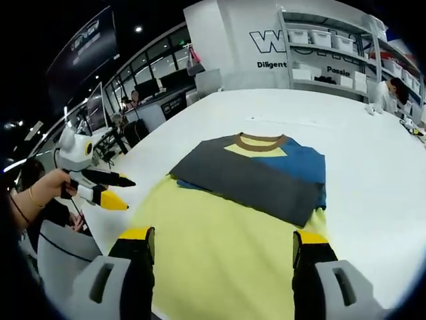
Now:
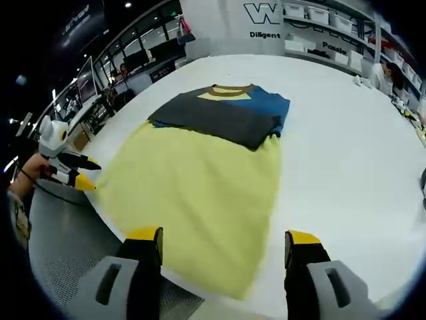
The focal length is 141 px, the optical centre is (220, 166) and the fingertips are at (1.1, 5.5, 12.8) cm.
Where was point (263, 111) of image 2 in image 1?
[304, 174]
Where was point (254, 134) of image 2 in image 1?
[302, 210]
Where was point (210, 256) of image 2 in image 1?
out of view
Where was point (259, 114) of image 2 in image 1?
[301, 180]
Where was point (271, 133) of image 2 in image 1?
[318, 206]
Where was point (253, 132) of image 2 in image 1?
[300, 207]
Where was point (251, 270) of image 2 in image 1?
out of view
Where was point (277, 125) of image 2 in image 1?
[322, 195]
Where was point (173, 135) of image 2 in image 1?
[204, 201]
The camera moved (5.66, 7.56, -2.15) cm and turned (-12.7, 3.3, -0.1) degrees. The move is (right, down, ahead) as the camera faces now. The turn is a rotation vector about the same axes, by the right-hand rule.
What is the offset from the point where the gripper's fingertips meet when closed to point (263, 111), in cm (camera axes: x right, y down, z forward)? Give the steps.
In image 1: (304, 174)
Lens distortion: too large to triangulate
Depth: about 26.3 cm
Right of the camera: about 8.8 cm
Down from the camera: about -11.5 cm
Offset = (right, down, depth) - fingertips = (8.8, -11.5, 26.3) - (1.1, 5.5, 12.8) = (7.7, -17.0, 13.5) cm
Is that point where the fingertips would close? no
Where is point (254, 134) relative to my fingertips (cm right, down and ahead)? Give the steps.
In image 1: (302, 210)
Lens distortion: too large to triangulate
Depth: about 22.2 cm
Right of the camera: about 5.5 cm
Down from the camera: about -5.3 cm
Offset = (right, down, depth) - fingertips = (5.5, -5.3, 22.2) - (1.1, 5.5, 12.8) = (4.4, -10.8, 9.4) cm
Is that point where the fingertips would close? no
